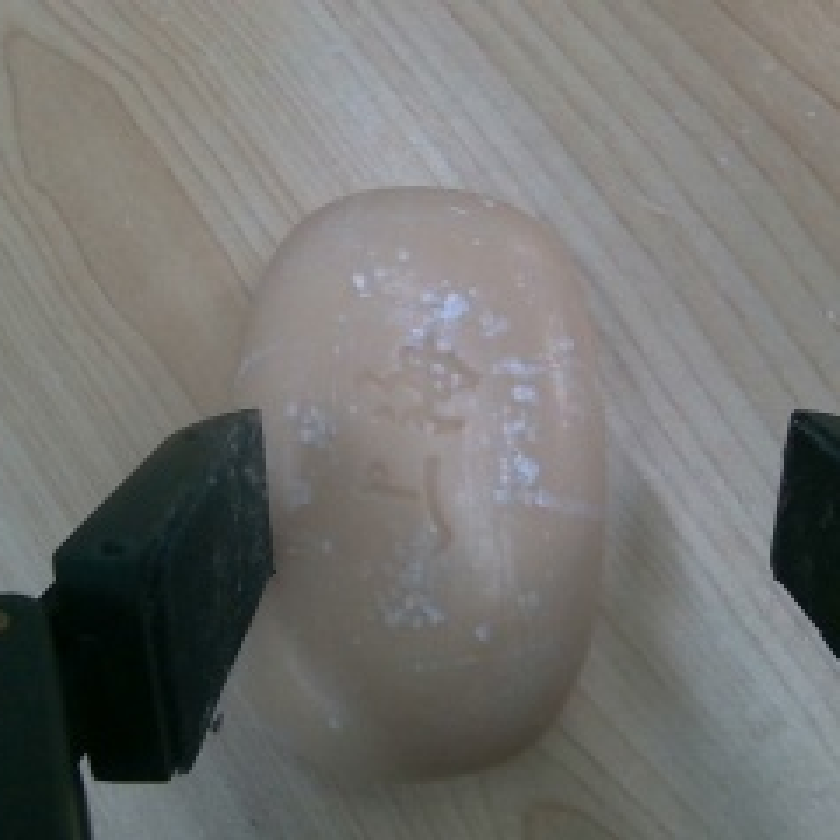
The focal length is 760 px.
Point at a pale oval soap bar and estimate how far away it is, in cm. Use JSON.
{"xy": [418, 376], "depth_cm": 11.0}
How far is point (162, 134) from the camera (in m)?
0.15
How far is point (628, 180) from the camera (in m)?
0.15
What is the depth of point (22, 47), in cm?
15.1
